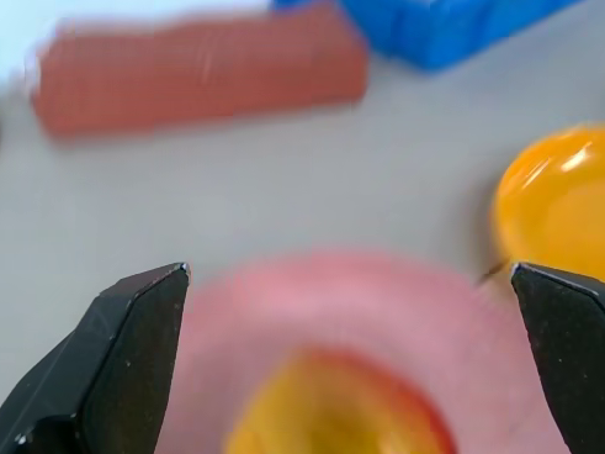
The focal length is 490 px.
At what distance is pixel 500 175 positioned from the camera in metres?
0.327

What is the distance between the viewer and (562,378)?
0.274 ft

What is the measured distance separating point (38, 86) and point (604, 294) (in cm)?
38.1

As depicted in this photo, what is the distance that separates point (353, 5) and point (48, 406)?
1.443ft

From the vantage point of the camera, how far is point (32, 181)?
1.176 ft

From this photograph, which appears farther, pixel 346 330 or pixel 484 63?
pixel 484 63

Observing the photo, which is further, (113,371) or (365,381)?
(365,381)

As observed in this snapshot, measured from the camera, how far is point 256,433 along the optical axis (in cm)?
16.7

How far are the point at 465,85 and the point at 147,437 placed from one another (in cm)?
41.7

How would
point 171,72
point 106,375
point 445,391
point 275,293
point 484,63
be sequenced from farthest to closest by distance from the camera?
point 484,63 → point 171,72 → point 275,293 → point 445,391 → point 106,375

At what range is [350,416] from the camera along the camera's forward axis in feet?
0.544

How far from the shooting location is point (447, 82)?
0.432 metres

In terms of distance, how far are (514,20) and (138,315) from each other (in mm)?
513

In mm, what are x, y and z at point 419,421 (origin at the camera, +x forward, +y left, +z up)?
(169, -41, -69)

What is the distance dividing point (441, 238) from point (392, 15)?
22.2 centimetres

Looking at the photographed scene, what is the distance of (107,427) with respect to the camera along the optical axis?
6.4 centimetres

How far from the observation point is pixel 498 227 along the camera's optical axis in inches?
10.22

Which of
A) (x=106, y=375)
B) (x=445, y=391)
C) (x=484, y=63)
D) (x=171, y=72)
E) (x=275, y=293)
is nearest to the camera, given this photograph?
(x=106, y=375)

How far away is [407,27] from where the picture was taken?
410 millimetres

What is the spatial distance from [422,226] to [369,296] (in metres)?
0.076

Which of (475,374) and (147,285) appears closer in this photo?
(147,285)

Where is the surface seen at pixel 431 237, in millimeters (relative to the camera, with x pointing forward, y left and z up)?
(286, -76, -6)

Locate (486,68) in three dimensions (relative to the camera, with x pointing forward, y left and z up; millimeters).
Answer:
(447, -166, 143)
